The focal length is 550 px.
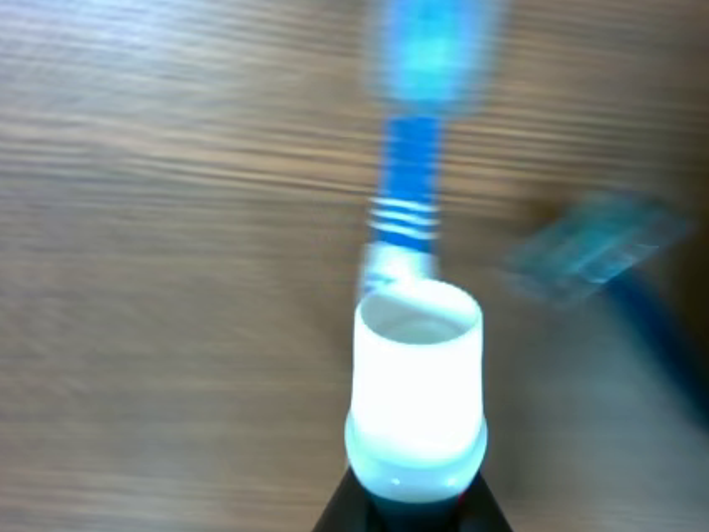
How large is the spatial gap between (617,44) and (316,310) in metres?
0.12

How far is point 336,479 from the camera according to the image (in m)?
0.21

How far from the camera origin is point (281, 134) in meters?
0.15

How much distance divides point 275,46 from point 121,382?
0.397 ft

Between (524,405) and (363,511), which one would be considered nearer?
(363,511)

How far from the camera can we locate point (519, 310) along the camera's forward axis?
0.17 m

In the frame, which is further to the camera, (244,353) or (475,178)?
(244,353)

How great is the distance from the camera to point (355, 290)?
171 millimetres

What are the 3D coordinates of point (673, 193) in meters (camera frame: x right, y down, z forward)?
(0.095, -0.022, 0.153)

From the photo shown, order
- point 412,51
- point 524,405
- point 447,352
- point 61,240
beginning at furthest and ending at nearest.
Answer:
1. point 524,405
2. point 61,240
3. point 412,51
4. point 447,352

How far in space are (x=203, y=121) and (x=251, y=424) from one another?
0.11 meters

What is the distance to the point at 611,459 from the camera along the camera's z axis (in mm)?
204

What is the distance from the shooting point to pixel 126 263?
0.554 ft

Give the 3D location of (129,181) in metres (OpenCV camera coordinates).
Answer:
(-0.061, -0.023, 0.157)

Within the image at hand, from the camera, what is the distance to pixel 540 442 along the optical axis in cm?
20.0

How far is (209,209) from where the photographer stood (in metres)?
0.16

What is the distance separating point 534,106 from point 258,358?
11.7cm

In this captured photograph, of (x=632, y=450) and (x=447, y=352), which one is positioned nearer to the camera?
(x=447, y=352)

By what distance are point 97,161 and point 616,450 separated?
0.20 meters

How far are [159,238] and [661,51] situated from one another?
0.485 ft

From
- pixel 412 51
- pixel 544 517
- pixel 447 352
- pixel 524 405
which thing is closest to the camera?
pixel 447 352

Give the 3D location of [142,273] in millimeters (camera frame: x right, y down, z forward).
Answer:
(-62, 2, 171)

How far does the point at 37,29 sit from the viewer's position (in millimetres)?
140
